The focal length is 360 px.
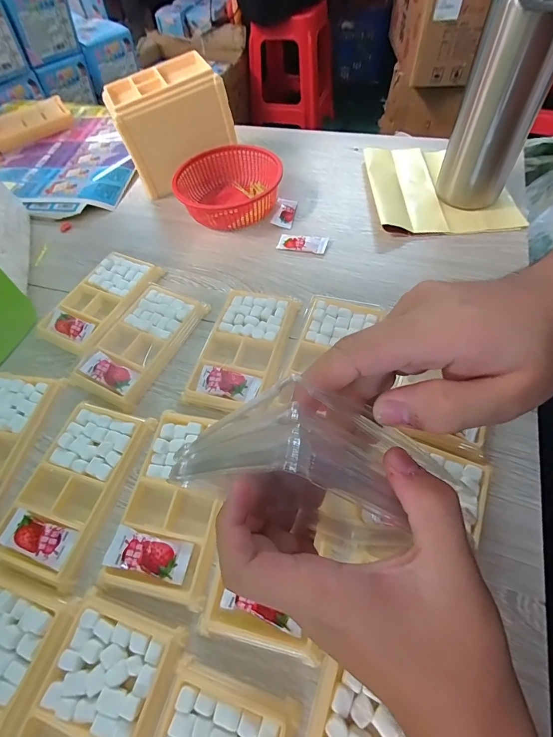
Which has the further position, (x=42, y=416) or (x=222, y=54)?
(x=222, y=54)

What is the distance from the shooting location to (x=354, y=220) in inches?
17.20

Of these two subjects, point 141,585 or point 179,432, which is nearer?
point 141,585

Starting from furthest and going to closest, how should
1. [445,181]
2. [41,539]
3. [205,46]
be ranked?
[205,46] → [445,181] → [41,539]

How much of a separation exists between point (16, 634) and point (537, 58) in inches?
23.42

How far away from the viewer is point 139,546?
10.06 inches

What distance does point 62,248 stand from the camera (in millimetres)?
462

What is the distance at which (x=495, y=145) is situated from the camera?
1.200 feet

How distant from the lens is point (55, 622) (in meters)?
0.239

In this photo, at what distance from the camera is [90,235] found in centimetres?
47.1

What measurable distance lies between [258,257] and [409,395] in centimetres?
31.2

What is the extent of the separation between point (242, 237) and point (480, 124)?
27.4cm

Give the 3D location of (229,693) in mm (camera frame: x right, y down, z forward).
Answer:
(-28, 196, 215)

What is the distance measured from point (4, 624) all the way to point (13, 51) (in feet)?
3.451

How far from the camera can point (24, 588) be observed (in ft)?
0.826

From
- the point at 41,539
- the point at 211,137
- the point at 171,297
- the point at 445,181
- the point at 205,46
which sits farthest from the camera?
the point at 205,46

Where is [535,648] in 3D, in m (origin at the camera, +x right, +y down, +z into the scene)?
(0.157, 0.170, 0.217)

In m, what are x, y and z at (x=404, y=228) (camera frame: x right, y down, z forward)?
(0.144, -0.159, 0.404)

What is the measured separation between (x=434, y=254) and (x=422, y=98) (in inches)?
60.37

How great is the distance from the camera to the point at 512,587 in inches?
9.25

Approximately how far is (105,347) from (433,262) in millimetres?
354

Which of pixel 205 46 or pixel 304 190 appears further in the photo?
pixel 205 46

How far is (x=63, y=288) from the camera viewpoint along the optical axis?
42.4 cm
